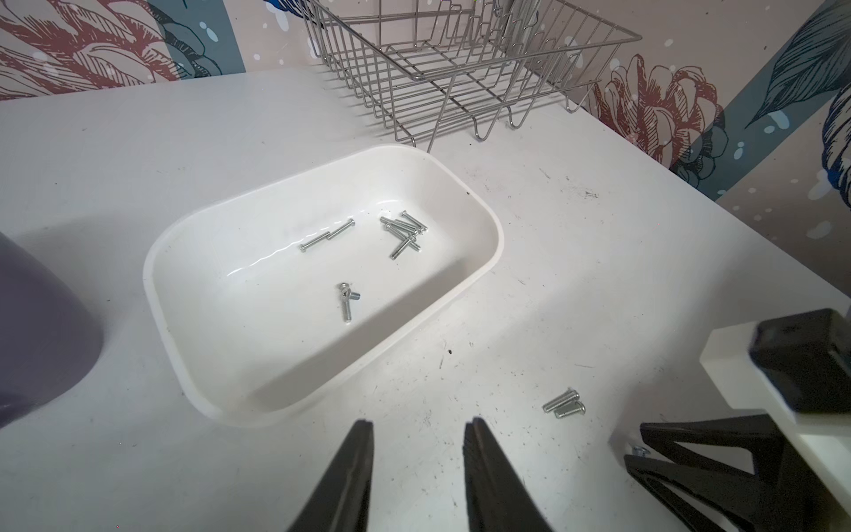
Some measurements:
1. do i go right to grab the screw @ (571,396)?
yes
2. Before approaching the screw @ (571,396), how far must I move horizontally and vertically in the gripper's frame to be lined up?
12.8 centimeters right and 12.1 centimeters down
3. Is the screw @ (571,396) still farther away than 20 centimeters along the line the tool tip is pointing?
no
